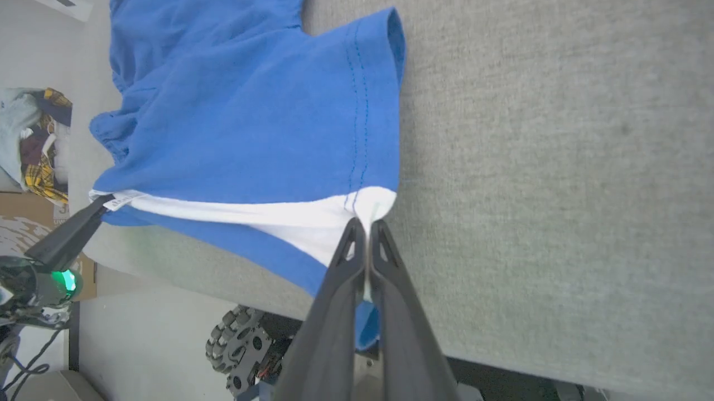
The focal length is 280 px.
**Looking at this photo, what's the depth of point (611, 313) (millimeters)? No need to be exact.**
About 94 millimetres

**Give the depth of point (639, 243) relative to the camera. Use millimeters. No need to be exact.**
About 89 millimetres

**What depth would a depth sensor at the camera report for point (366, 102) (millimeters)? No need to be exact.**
About 127 millimetres

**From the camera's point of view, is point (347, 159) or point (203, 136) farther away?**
Point (203, 136)

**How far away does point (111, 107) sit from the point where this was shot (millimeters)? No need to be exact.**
About 329 millimetres

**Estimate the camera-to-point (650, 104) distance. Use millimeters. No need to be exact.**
About 87 millimetres

